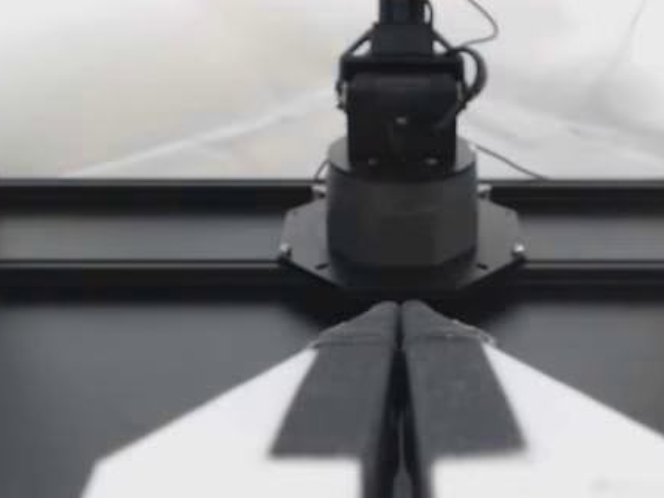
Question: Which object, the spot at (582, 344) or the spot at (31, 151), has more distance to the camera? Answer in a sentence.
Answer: Of the spot at (582, 344) and the spot at (31, 151), the more distant from the viewpoint is the spot at (31, 151).

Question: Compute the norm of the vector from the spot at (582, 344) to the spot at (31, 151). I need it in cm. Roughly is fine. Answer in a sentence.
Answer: Taking depth into account, the spot at (582, 344) and the spot at (31, 151) are 62cm apart.

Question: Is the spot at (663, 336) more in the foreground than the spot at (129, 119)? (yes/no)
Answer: Yes

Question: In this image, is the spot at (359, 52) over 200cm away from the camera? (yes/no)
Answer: No

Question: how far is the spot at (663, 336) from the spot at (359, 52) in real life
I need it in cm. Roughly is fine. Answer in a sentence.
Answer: The 3D distance between the spot at (359, 52) and the spot at (663, 336) comes to 31cm.

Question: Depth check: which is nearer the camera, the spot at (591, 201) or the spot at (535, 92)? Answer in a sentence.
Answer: Weighing the spot at (591, 201) against the spot at (535, 92) for camera distance, the nearer is the spot at (591, 201).

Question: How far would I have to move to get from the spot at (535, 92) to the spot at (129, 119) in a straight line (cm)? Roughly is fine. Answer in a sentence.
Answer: Taking depth into account, the spot at (535, 92) and the spot at (129, 119) are 43cm apart.

